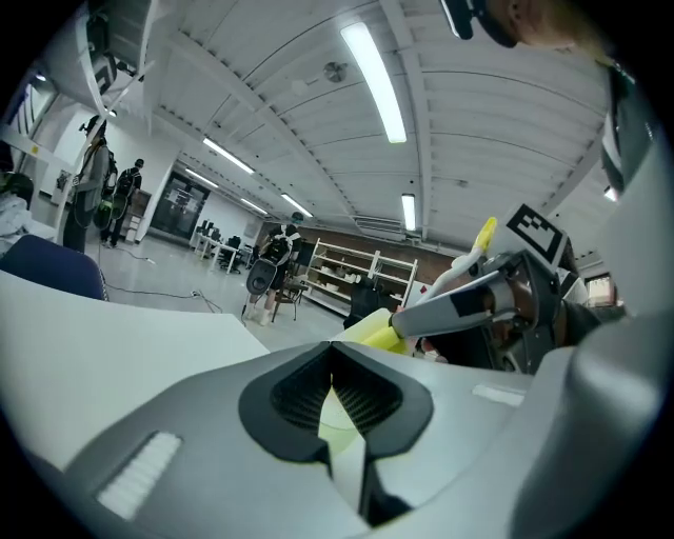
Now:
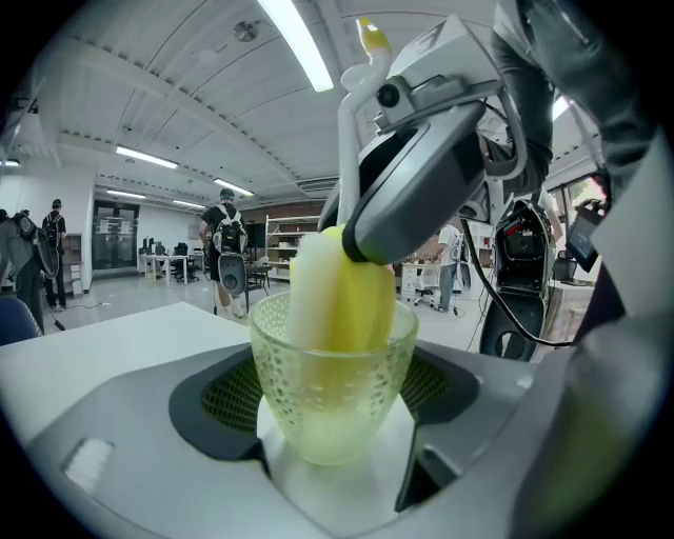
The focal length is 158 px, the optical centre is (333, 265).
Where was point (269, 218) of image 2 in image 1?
[319, 241]
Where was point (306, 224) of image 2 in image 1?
[353, 257]
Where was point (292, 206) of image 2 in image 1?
[343, 237]
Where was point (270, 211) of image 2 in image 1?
[322, 234]
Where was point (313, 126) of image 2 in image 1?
[381, 171]
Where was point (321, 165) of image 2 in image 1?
[380, 207]
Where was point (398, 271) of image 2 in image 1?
hidden
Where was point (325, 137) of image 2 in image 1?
[390, 183]
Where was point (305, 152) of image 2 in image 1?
[369, 192]
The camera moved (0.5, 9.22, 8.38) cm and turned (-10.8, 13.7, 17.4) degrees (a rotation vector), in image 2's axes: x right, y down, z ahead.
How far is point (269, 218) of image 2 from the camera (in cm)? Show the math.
Match in image 1: (319, 241)
Lens distortion: small
Without the rotation = (319, 241) rotated by (10.8, -13.7, -17.4) degrees = (266, 219)
Parallax in x = 266 − 269 = -3 px, too small to triangulate
Depth by eye ≈ 453.2 cm
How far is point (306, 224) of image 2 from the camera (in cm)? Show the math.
Match in image 1: (353, 257)
Lens distortion: small
Without the rotation = (353, 257) rotated by (10.8, -13.7, -17.4) degrees = (307, 227)
Parallax in y = 227 − 224 = 3 px, too small to triangulate
Depth by eye ≈ 430.5 cm
